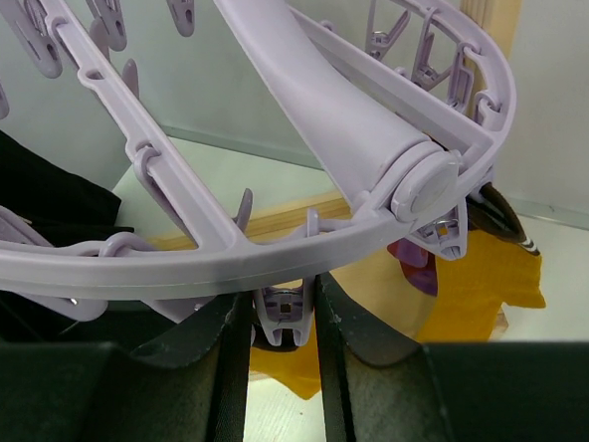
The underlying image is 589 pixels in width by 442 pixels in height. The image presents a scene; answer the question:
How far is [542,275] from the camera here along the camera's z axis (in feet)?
1.625

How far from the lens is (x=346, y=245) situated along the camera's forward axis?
111mm

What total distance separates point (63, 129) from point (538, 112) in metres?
0.771

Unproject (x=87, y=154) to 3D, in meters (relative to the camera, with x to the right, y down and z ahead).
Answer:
(-0.422, -0.134, 0.778)

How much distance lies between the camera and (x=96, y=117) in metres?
0.773

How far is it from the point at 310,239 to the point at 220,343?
40mm

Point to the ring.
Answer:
(270, 249)

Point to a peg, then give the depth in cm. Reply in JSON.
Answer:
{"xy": [286, 314], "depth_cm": 12.9}

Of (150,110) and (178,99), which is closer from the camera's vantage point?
(178,99)

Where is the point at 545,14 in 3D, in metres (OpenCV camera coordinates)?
(0.229, -0.188, 0.354)

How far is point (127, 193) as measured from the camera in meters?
0.761

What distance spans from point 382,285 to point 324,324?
1.485 feet

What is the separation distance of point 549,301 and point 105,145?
0.824 metres

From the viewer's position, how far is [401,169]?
0.377 feet

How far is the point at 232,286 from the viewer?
0.104 meters

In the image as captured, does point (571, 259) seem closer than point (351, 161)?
No

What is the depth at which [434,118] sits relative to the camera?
0.161 metres

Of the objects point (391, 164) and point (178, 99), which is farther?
point (178, 99)

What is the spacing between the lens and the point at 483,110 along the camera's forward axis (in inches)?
6.87
